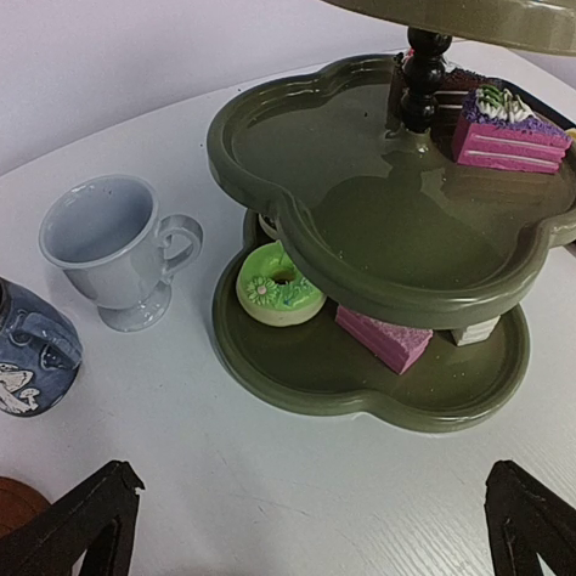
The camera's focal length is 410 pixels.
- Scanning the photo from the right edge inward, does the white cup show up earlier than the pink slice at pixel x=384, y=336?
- No
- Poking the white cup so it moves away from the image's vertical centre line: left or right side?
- Right
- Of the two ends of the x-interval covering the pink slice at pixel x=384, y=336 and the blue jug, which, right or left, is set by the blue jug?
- Left
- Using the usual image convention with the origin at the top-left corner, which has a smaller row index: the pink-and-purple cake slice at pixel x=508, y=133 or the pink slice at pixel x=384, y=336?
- The pink-and-purple cake slice
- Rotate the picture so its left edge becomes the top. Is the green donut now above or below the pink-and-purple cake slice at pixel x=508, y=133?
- Above
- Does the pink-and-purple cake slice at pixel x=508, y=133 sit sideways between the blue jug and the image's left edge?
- No
